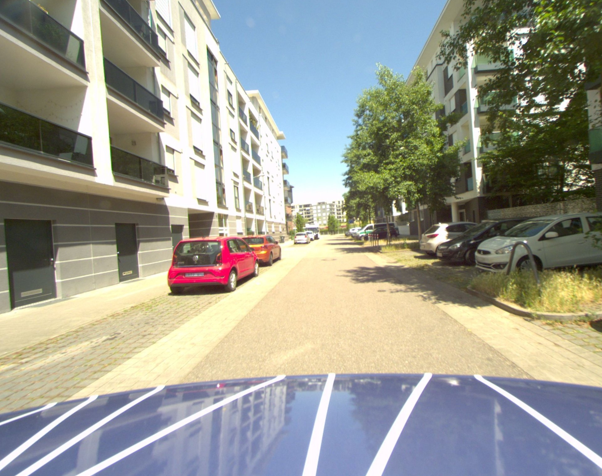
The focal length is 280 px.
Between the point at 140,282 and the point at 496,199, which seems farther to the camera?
the point at 496,199

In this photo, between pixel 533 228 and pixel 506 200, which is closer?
pixel 533 228

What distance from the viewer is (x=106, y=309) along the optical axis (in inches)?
295

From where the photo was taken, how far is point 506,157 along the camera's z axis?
51.8 ft

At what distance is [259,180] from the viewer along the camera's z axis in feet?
109

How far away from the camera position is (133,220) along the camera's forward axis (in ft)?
38.1

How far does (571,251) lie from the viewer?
20.0ft

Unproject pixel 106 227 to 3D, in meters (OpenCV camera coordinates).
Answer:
(-6.35, -0.37, 10.26)

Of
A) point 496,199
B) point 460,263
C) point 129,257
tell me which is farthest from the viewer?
point 496,199

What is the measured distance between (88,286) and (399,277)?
9.66 m

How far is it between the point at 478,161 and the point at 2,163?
797 inches

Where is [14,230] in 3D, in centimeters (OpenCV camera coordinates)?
(-679, -18, 770)

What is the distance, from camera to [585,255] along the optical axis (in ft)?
19.8

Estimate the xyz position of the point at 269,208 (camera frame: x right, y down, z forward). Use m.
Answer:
(-3.56, -3.68, 35.83)

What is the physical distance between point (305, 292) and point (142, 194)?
7.56 metres

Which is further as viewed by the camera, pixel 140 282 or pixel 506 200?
pixel 506 200

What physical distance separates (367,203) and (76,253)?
67.8 feet

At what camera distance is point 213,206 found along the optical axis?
19007 mm

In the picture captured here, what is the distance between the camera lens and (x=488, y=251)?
23.4ft

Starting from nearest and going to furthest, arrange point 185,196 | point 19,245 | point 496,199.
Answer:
point 19,245
point 185,196
point 496,199

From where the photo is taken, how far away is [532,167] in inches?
536

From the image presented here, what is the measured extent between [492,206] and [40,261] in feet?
75.7

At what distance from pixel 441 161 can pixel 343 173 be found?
23.5m
